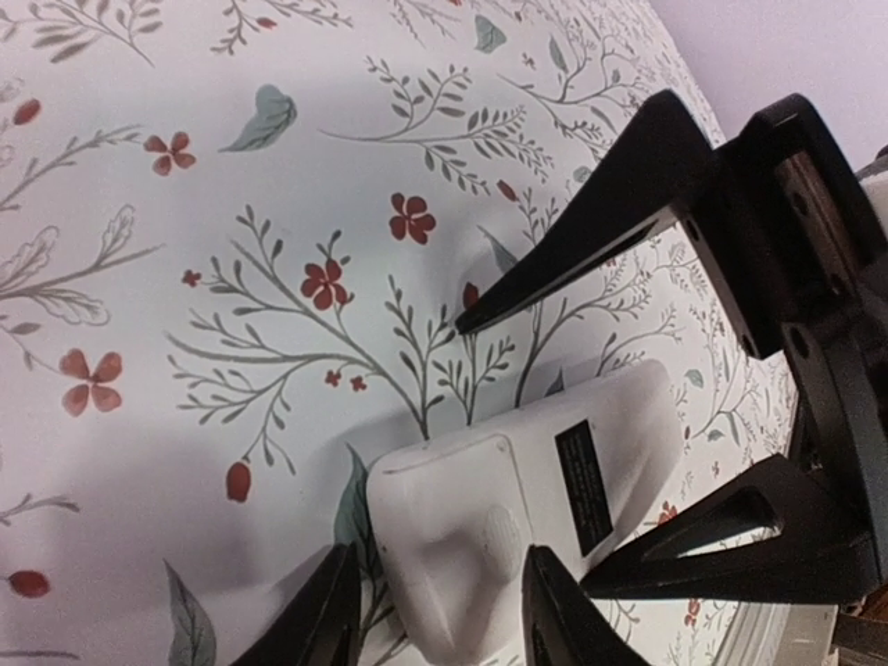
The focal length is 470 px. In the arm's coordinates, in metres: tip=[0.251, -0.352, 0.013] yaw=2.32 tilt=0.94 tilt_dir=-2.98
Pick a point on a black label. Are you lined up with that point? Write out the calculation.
Black label: pixel (580, 471)
Spot straight below the gripper: (441, 571)
Gap right in the picture ≈ 0.047 m
Gap up in the picture ≈ 0.021 m
Picture right, in the arm's axes = (cos(yaw), sin(yaw)) = (cos(2.32), sin(2.32)) = (-0.681, 0.732)
Picture up, in the arm's axes = (-sin(yaw), cos(yaw)) = (-0.732, -0.681)
Move = gap right × picture right + gap up × picture up = 0.047 × (-0.681, 0.732) + 0.021 × (-0.732, -0.681) = (-0.047, 0.020) m
Target = tip + move = (0.251, -0.352) + (-0.047, 0.020) = (0.204, -0.332) m
Length of the move = √((-0.047)² + 0.020²) = 0.051 m
Lined up (within 0.02 m)? 0.051 ≥ 0.02, so no
